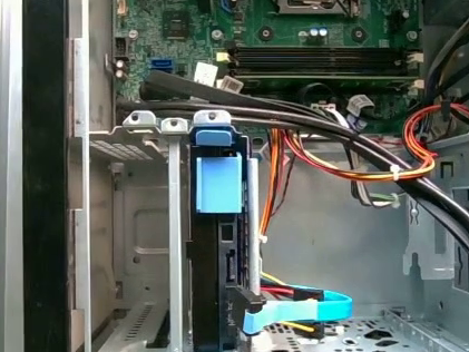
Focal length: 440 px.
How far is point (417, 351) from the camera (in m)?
0.278
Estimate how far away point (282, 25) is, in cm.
34.9
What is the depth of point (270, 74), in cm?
33.9
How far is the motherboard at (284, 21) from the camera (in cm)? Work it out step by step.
Actual size ≈ 24.3 cm
Edge pixels: (116, 21), (419, 21)
Size in the image = 419 - 116 = 303 px
Distance from the camera = focal length × actual size / size in the image = 440 × 24.3 / 303 = 35.3 cm
